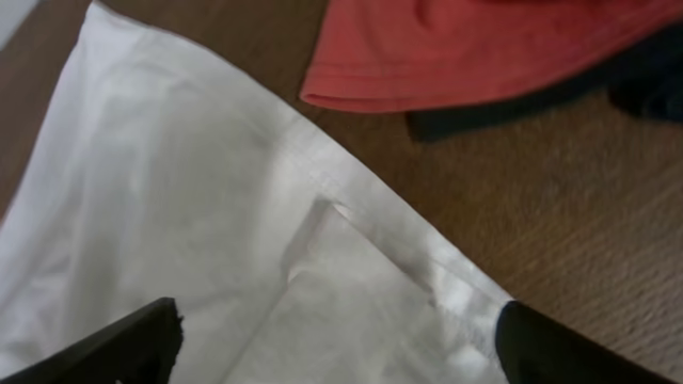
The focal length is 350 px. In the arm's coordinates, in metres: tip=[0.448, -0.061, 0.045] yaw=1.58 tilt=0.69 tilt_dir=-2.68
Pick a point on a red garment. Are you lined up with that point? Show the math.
Red garment: at (413, 53)
Spot straight below the gripper: (381, 296)
Gap right in the picture ≈ 0.018 m
Gap up in the picture ≈ 0.100 m
Picture right, in the arm's axes = (cos(yaw), sin(yaw)) = (cos(1.58), sin(1.58)) = (-0.009, 1.000)
Picture up, in the arm's axes = (-sin(yaw), cos(yaw)) = (-1.000, -0.009)
Move = gap right · picture right + gap up · picture up = 0.018 · (-0.009, 1.000) + 0.100 · (-1.000, -0.009) = (-0.100, 0.017) m
New position = tip + move = (0.448, -0.061) + (-0.100, 0.017) = (0.348, -0.044) m
Length of the move = √((-0.100)² + 0.017²) = 0.101 m
Lined up (within 0.02 m)? 0.101 ≥ 0.02, so no
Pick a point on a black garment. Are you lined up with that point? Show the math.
Black garment: at (641, 73)
Spot straight below the gripper: (381, 296)
Gap right in the picture ≈ 0.094 m
Gap up in the picture ≈ 0.077 m
Picture right, in the arm's axes = (cos(yaw), sin(yaw)) = (cos(1.58), sin(1.58)) = (-0.009, 1.000)
Picture up, in the arm's axes = (-sin(yaw), cos(yaw)) = (-1.000, -0.009)
Move = gap right · picture right + gap up · picture up = 0.094 · (-0.009, 1.000) + 0.077 · (-1.000, -0.009) = (-0.078, 0.093) m
New position = tip + move = (0.448, -0.061) + (-0.078, 0.093) = (0.370, 0.032) m
Length of the move = √((-0.078)² + 0.093²) = 0.121 m
Lined up (within 0.02 m)? 0.121 ≥ 0.02, so no
